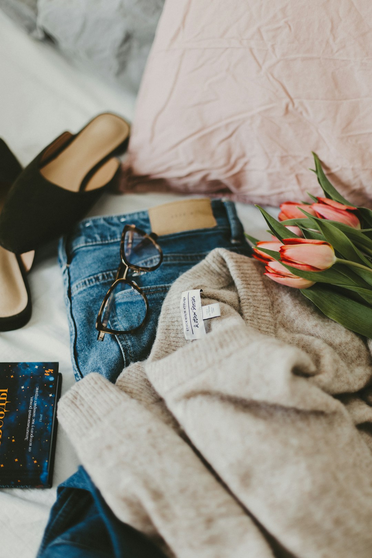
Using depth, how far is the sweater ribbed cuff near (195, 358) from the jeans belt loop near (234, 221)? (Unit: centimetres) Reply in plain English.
My estimate is 24.7 cm.
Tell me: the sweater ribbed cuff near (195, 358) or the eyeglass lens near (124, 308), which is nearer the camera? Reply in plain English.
Should be the sweater ribbed cuff.
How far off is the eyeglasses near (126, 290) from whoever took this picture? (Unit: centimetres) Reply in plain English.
Its depth is about 55.0 cm.
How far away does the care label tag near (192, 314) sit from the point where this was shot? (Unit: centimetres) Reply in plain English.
48.5 cm.
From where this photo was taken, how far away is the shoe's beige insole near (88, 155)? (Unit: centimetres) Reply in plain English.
Roughly 71.4 cm from the viewpoint.
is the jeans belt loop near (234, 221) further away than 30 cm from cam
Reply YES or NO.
YES
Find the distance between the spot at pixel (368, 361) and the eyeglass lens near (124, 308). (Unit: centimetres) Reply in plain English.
Roughly 27.2 cm in a straight line.
